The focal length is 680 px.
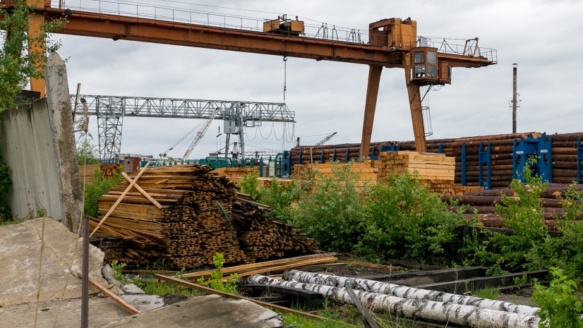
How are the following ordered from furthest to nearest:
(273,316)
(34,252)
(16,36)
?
(16,36)
(34,252)
(273,316)

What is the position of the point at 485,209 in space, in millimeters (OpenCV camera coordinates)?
(3641, 844, 12831)

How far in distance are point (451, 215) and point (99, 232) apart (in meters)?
5.31

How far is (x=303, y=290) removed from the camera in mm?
7554

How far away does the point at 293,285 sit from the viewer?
26.9ft

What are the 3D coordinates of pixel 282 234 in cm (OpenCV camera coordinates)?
(-14, 113, 1097)

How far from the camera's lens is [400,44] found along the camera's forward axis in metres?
27.4

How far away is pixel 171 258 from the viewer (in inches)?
382

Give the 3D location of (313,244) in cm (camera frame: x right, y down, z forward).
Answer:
(36, 134, 1146)

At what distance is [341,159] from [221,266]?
69.9 ft

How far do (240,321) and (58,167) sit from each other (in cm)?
429

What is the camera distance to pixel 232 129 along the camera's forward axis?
60.3 metres

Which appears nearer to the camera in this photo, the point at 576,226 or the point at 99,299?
the point at 99,299

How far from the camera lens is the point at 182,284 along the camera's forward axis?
807 centimetres

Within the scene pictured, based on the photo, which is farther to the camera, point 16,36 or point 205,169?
point 16,36

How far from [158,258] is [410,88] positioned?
19098 millimetres

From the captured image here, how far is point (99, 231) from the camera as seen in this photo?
10.3 meters

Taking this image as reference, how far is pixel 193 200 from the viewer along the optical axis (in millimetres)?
9902

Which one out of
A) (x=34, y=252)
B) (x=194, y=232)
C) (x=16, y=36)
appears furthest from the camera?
(x=16, y=36)

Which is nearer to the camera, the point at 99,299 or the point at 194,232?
the point at 99,299

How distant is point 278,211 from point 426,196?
11.3 feet

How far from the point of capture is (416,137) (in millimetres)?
26759

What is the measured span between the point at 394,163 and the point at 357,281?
33.5 feet
